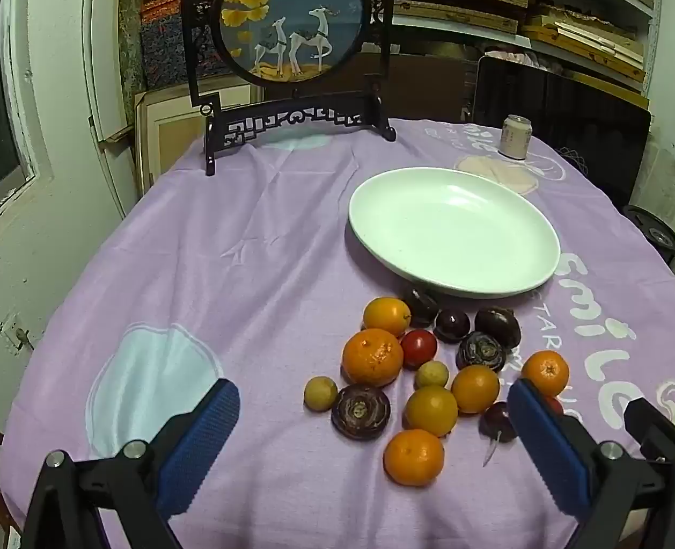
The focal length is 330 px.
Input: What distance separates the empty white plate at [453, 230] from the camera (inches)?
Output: 15.2 inches
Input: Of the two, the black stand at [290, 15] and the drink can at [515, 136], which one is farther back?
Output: the drink can
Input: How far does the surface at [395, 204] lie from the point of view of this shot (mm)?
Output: 420 millimeters
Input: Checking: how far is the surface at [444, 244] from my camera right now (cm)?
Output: 36.5 centimeters
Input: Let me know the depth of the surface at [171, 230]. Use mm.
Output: 410 millimeters
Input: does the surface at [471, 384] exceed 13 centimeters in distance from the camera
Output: yes
